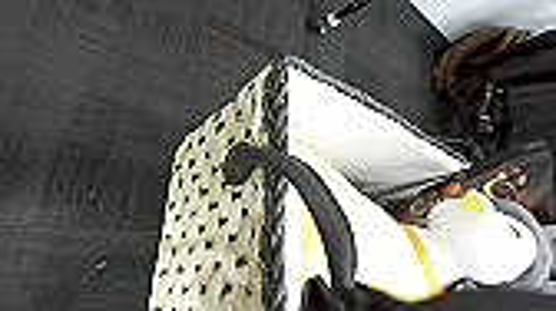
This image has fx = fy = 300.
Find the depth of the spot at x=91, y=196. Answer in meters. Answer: Somewhere near 0.689 m.
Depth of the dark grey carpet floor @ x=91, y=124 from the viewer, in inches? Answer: Its depth is about 27.9 in.
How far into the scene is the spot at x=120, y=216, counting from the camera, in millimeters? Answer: Depth: 725 mm.
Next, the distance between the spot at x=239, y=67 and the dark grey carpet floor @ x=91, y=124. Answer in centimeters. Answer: Just about 49.9 cm.
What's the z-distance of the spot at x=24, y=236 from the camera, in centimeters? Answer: Somewhere near 60.7 cm.
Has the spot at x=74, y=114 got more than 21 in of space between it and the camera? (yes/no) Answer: Yes
